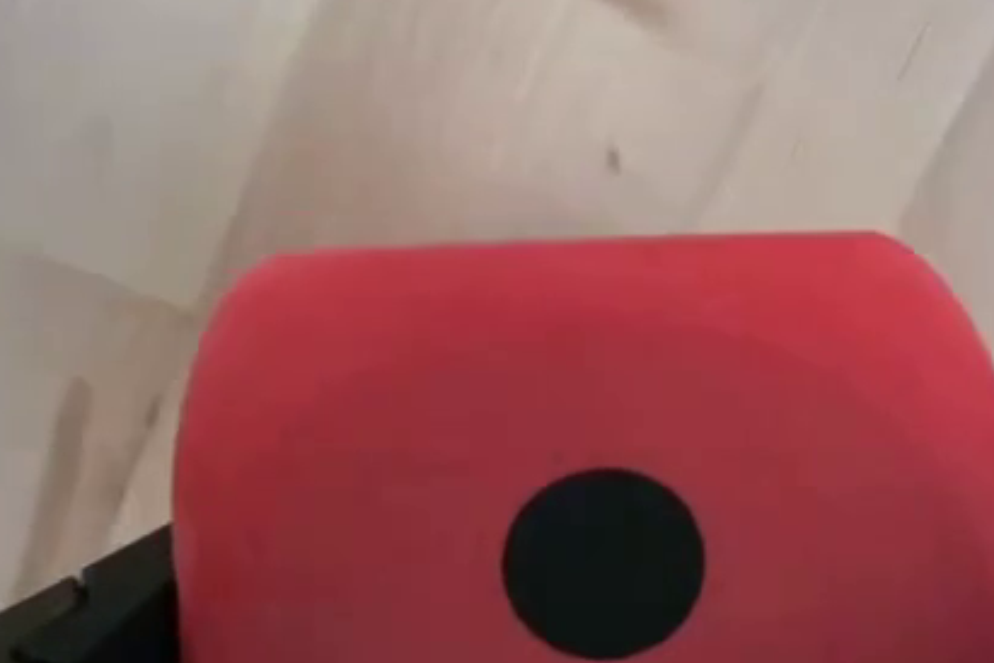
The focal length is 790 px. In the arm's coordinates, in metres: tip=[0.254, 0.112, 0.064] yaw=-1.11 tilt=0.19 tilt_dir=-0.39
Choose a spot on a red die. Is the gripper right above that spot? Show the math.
Red die: pixel (608, 550)
Where the gripper would land: (579, 510)
Offset right in the image ≈ -0.007 m, after correcting for the viewing angle (in raw pixels, the point is right of the landing spot)
Offset up in the image ≈ 0.013 m, after correcting for the viewing angle (in raw pixels, the point is below the landing spot)
Image right, in the arm's axes = (cos(yaw), sin(yaw)) = (cos(-1.11), sin(-1.11)) = (0.445, -0.896)
Image up, in the arm's axes = (-sin(yaw), cos(yaw)) = (0.896, 0.445)
Move = offset right · image right + offset up · image up = -0.007 · (0.445, -0.896) + 0.013 · (0.896, 0.445) = (0.009, 0.012) m
New position = tip + move = (0.254, 0.112) + (0.009, 0.012) = (0.263, 0.124) m
Length of the move = √(0.009² + 0.012²) = 0.015 m
Lined up (within 0.02 m)? 0.015 < 0.02, so yes
